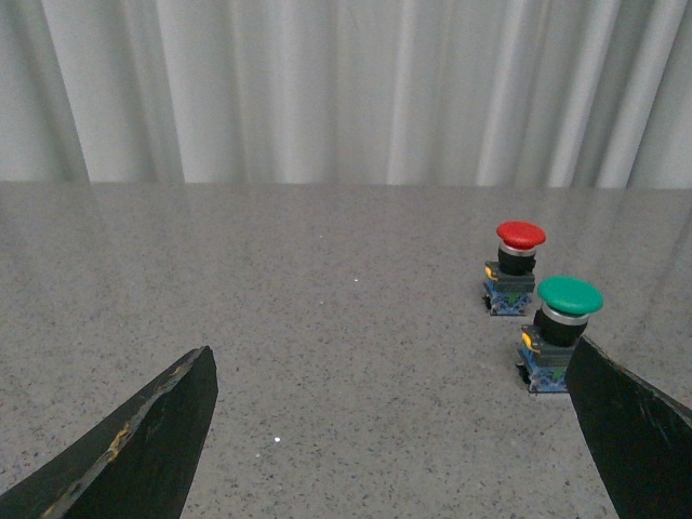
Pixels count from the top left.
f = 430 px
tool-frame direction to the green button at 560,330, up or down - Down
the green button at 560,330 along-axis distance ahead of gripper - 138mm
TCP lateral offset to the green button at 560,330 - Right: 128mm
